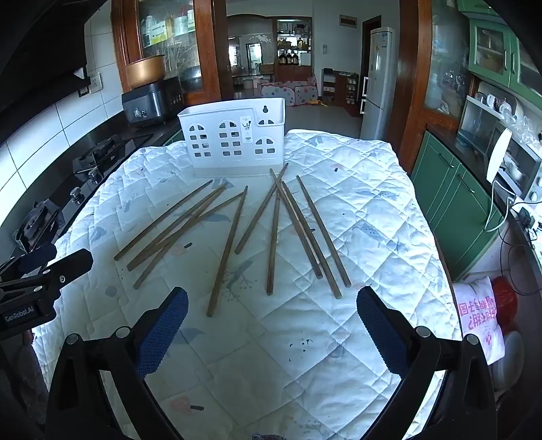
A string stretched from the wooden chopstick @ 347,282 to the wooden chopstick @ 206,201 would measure 267 millimeters.
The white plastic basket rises 139 millimeters from the table.
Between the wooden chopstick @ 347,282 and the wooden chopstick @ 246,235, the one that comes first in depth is the wooden chopstick @ 347,282.
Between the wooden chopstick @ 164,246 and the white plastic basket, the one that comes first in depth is the wooden chopstick.
